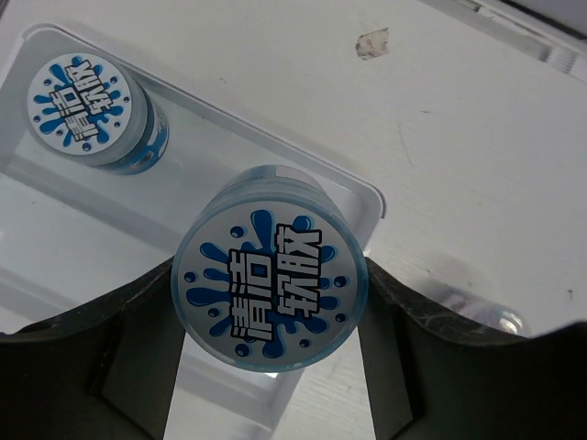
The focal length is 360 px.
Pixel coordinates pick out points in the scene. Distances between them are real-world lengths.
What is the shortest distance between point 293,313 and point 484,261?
243 millimetres

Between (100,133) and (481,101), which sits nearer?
(100,133)

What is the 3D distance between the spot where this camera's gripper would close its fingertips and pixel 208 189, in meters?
0.144

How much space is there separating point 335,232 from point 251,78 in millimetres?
214

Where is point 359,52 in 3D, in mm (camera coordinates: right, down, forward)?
(59, -137, 287)

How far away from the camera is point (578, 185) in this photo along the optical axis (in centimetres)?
30.0

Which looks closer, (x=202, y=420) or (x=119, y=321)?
(x=119, y=321)

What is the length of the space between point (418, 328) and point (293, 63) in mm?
257

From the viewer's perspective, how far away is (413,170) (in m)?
0.290

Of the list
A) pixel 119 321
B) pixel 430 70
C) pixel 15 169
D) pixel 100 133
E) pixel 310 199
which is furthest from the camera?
pixel 430 70

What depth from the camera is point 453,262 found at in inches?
11.51

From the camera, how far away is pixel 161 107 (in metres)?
0.273

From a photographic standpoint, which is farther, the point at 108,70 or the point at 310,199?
the point at 108,70

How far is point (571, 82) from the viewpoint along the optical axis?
0.980 feet

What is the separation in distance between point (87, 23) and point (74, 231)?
0.524ft

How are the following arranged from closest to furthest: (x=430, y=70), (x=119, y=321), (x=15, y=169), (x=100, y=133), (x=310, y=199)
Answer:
(x=119, y=321)
(x=310, y=199)
(x=100, y=133)
(x=15, y=169)
(x=430, y=70)

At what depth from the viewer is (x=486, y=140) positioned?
29.4 cm

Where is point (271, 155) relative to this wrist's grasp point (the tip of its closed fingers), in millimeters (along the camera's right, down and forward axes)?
(-7, -70, 130)

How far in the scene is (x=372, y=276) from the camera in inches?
4.47

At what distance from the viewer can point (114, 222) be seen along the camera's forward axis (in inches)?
10.66

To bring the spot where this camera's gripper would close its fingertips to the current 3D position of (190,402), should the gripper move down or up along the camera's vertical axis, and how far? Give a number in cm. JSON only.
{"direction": "down", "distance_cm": 3.3}

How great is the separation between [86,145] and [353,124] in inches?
7.48

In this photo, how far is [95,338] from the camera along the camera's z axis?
2.52 inches

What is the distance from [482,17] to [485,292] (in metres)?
0.231

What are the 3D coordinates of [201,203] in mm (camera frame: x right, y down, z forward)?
(-65, -15, 275)

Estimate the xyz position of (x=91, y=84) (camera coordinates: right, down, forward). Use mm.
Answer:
(-110, -78, 201)

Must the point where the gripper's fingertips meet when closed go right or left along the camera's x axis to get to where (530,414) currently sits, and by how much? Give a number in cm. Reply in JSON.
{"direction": "right", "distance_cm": 2.5}
